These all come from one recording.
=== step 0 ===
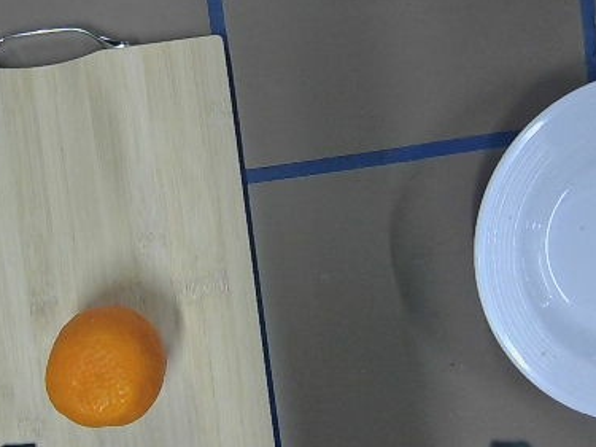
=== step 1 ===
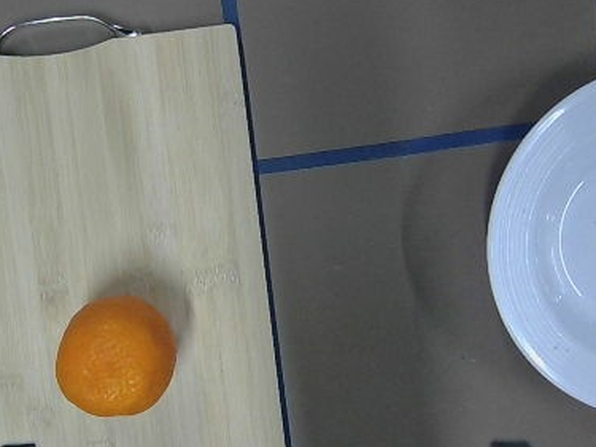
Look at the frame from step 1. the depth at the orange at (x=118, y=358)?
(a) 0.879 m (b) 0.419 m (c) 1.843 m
(b)
